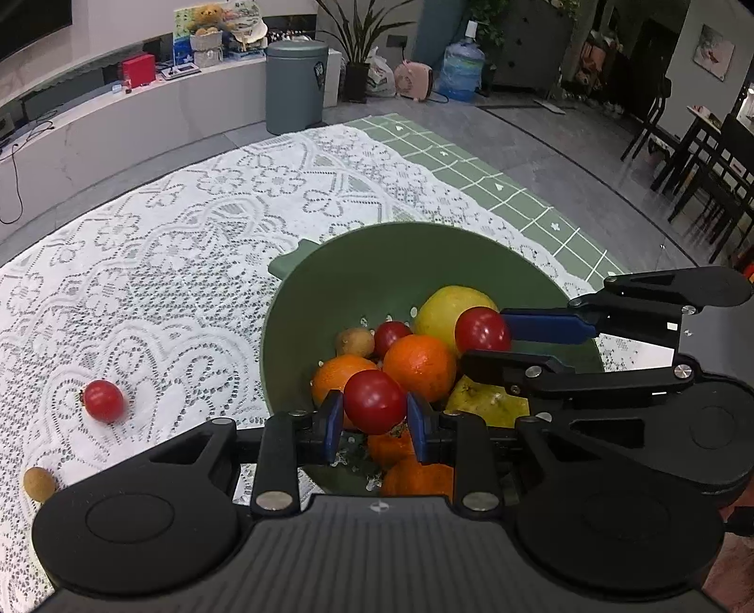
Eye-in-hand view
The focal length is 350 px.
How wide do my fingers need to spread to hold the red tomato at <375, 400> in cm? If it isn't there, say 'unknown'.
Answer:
About 2.6 centimeters.
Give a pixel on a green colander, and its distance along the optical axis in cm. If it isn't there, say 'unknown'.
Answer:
<330, 292>, 22.6 centimeters
